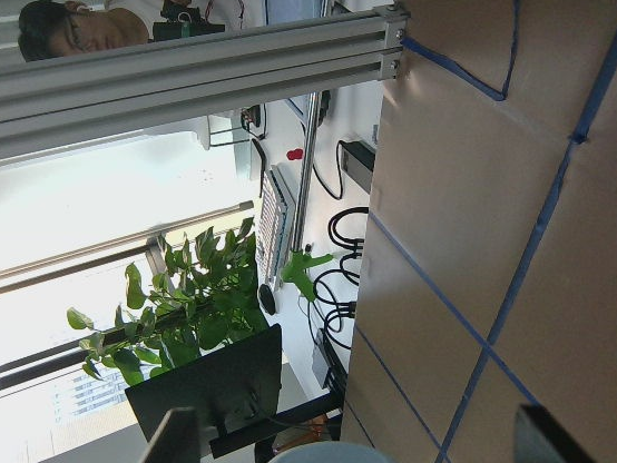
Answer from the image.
At what distance from the camera does the spot at pixel x=415, y=1 appear? (in inches)
About 19 inches from the camera.
Which object has the greater depth, the spot at pixel x=462, y=395 or the spot at pixel x=5, y=121?
My answer is the spot at pixel x=462, y=395.
Which is at a greater distance from the camera, the spot at pixel x=597, y=392 or the spot at pixel x=325, y=242?
The spot at pixel x=325, y=242 sits farther back.
